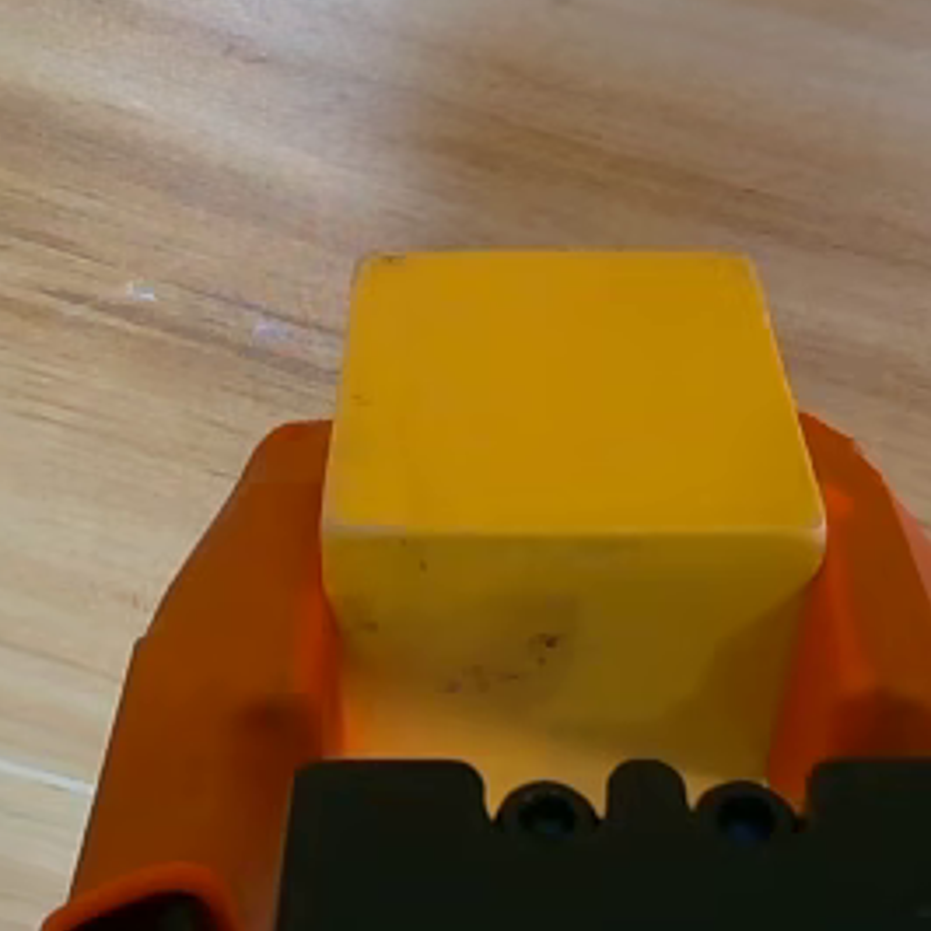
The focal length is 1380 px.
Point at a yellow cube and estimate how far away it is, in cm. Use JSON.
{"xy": [572, 533], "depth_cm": 11.4}
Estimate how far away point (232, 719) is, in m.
0.102
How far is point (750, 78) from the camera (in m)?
0.166
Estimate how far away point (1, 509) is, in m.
0.210
